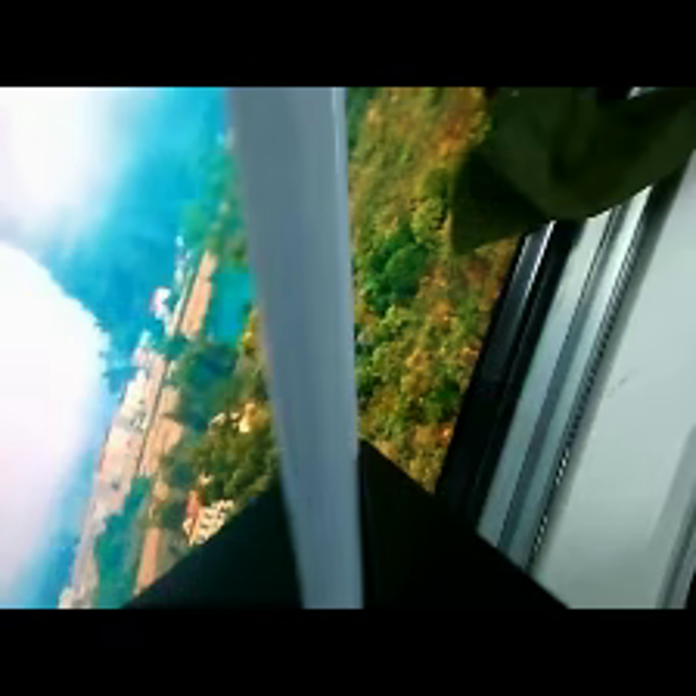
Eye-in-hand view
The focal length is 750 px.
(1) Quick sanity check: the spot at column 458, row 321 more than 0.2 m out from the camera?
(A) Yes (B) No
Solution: (A) Yes
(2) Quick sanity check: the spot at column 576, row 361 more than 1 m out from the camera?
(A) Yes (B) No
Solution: (B) No
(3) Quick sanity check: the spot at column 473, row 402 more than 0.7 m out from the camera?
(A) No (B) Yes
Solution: (A) No
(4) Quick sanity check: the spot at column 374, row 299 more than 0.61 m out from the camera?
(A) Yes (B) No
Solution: (B) No
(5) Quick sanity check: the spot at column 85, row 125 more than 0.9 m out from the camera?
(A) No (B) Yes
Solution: (A) No
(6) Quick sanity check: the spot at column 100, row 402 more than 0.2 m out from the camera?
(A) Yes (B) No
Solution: (A) Yes
